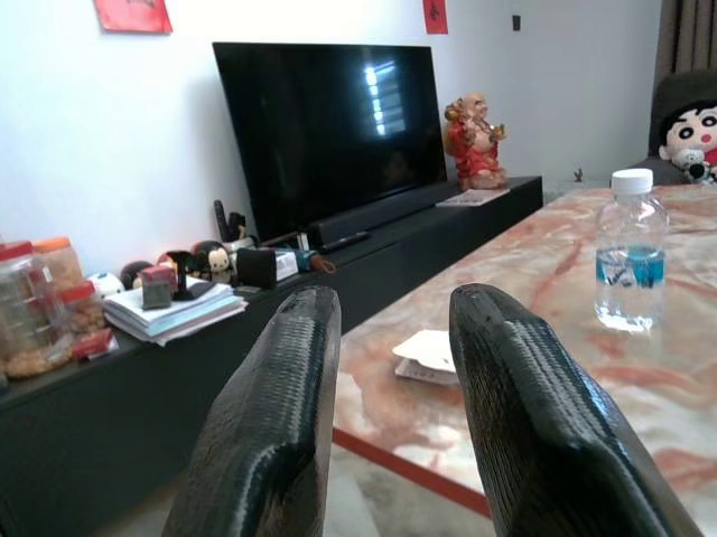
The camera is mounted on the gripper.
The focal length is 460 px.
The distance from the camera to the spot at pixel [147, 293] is 39.9in.
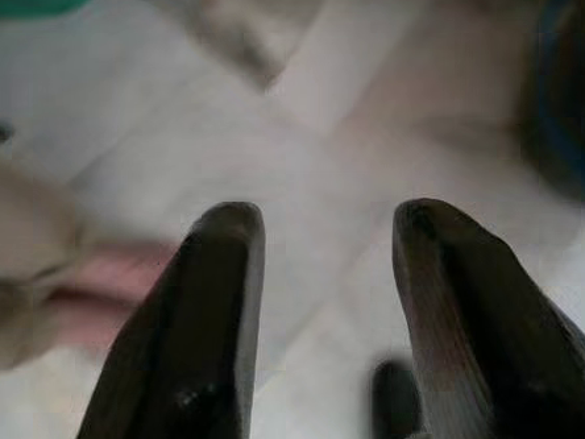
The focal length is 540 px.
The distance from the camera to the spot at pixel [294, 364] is 26.3in.
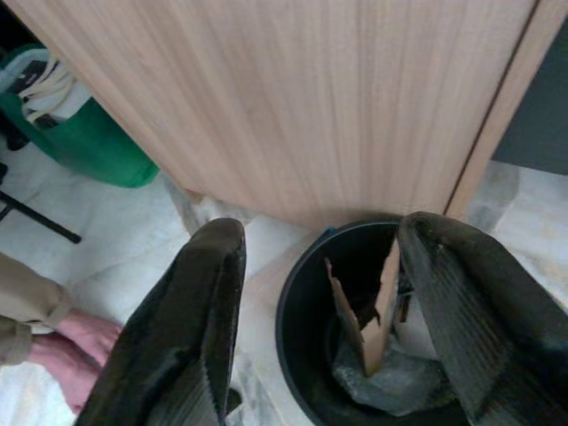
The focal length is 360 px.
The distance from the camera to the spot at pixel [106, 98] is 21.1in.
